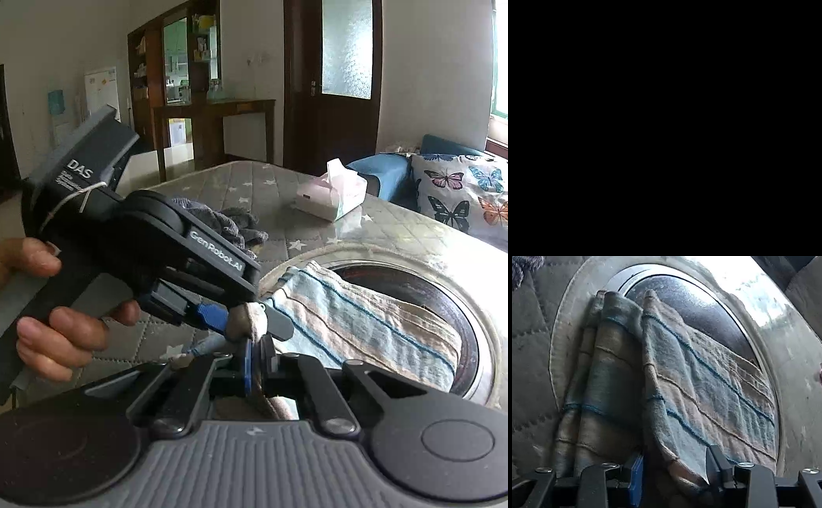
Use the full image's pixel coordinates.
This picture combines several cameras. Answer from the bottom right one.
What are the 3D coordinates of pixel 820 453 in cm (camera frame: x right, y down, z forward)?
(25.3, 11.9, 43.7)

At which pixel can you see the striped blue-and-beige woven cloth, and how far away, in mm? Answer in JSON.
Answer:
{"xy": [707, 389], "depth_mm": 233}

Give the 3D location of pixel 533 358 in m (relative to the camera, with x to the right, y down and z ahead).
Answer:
(-0.085, -0.015, 0.175)

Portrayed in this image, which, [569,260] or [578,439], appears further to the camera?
[569,260]

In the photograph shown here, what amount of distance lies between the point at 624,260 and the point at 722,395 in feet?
0.524

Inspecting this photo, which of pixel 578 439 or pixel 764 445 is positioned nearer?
pixel 578 439

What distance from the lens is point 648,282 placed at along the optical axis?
28.8cm

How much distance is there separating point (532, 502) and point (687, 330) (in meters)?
0.190

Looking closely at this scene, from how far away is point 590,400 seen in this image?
17.3cm

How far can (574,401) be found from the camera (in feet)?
0.576

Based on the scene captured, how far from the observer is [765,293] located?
51.5 cm

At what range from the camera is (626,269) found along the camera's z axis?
27.2 centimetres

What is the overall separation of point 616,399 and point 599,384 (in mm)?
14

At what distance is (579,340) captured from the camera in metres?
0.206

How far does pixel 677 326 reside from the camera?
22.9 centimetres

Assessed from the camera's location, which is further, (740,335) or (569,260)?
(740,335)

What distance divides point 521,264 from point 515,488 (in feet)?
0.517

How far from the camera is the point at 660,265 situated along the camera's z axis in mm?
314
